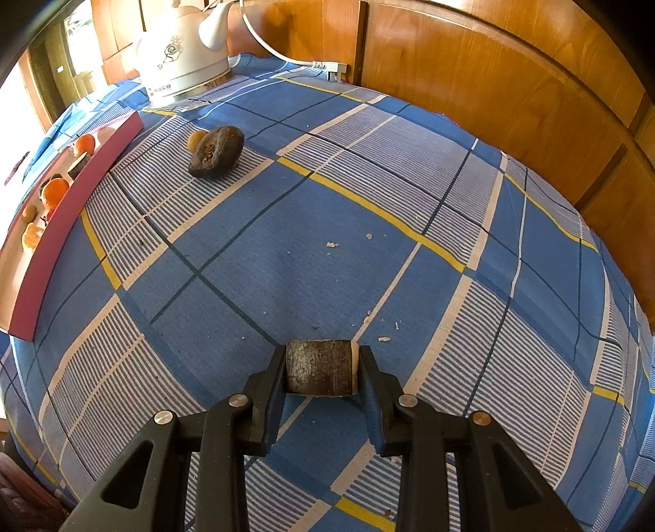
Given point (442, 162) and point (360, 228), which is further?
point (442, 162)

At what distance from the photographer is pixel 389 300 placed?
13.6 centimetres

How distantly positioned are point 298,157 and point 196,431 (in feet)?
0.640

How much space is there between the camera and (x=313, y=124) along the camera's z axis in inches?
8.23

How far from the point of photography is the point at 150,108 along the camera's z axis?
0.256m

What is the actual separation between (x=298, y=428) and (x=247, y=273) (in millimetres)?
88

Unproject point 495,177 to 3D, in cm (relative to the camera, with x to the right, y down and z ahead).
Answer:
(17.5, -11.0, 19.2)

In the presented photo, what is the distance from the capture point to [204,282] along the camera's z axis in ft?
0.442

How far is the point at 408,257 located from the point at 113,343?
19.2 centimetres

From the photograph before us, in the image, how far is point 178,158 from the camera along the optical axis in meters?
0.183

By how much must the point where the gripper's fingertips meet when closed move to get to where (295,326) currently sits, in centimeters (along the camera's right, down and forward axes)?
(-1.5, -1.6, -0.2)

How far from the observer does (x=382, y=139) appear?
20.4 cm

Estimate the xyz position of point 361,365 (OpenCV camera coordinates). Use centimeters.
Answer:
(1.6, 3.4, 10.1)

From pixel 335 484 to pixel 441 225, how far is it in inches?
6.80

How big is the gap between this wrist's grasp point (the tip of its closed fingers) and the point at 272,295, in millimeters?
42

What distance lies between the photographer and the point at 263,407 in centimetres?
7.4

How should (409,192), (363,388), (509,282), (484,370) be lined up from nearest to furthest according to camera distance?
1. (363,388)
2. (484,370)
3. (509,282)
4. (409,192)

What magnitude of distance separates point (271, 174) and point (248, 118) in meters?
0.102

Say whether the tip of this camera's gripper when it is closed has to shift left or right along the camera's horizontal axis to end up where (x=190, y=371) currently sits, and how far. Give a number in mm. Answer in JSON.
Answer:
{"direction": "left", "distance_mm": 70}

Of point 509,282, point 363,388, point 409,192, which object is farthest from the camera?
point 409,192

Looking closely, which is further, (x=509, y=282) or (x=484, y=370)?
(x=509, y=282)

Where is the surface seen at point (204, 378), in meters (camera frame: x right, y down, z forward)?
(-0.060, 0.047, 0.112)

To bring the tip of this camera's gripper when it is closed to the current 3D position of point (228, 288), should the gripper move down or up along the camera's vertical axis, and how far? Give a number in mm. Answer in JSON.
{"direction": "up", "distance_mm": 35}

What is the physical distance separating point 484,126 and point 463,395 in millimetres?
327

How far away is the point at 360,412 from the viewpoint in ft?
0.359

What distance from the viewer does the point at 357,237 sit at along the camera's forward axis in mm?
153

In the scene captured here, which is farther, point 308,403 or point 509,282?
point 509,282
